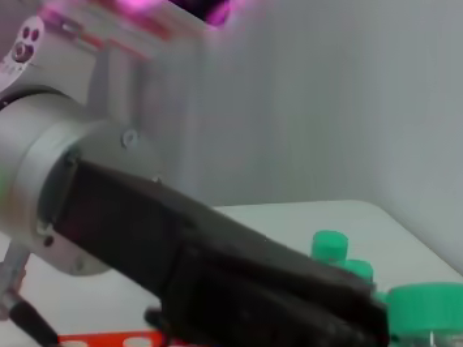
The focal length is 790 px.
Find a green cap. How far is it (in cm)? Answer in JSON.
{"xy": [330, 245], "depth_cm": 42.9}
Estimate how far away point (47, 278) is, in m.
0.552
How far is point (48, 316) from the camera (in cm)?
50.9
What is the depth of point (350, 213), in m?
0.722
